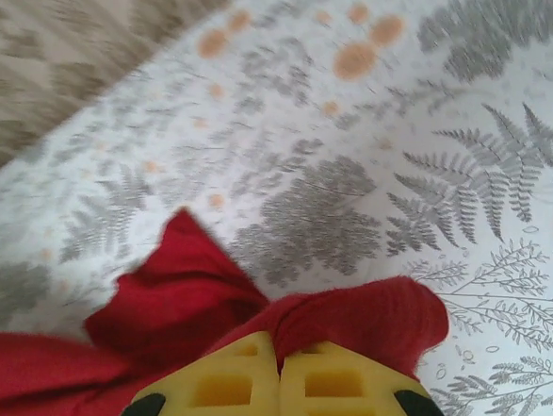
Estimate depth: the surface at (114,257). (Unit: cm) 41.6 cm
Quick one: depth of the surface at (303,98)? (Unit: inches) 14.5 in
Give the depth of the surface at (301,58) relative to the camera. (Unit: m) 0.381 m
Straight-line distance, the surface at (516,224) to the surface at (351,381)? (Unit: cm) 25.7 cm
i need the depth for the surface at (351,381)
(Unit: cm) 7.1 cm
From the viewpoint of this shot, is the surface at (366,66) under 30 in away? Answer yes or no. Yes
